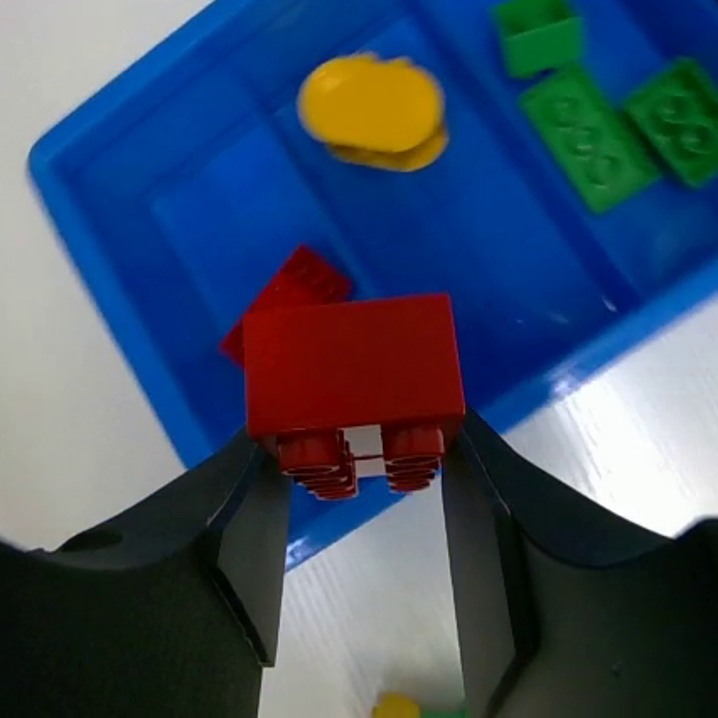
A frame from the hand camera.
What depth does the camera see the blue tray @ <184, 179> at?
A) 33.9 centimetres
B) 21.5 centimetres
A
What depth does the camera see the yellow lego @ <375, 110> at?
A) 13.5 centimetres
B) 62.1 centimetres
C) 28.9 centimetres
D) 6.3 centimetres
C
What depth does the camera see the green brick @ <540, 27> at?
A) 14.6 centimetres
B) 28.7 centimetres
B
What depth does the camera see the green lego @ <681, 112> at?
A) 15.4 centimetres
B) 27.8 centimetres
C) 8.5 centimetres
B
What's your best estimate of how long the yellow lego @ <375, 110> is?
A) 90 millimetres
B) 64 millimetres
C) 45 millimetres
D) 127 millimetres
B
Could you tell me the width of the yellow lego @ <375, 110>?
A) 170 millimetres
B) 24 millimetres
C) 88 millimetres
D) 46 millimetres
D
